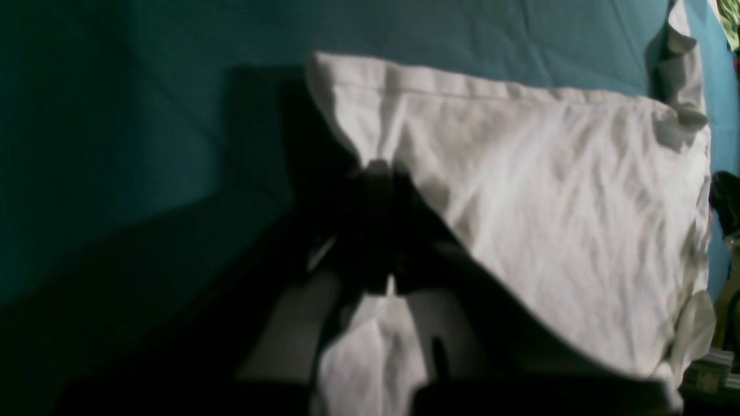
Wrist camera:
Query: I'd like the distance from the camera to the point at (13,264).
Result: about 7.4 cm
